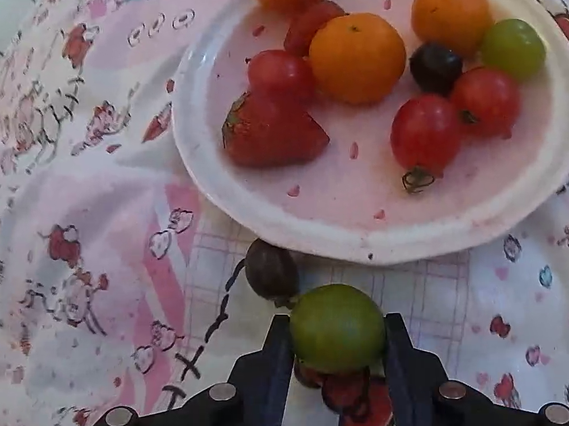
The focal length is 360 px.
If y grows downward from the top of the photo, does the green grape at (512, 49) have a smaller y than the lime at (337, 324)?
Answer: yes
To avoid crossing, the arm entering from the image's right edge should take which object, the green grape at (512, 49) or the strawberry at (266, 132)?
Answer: the green grape
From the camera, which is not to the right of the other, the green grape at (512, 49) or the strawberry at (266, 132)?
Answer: the strawberry
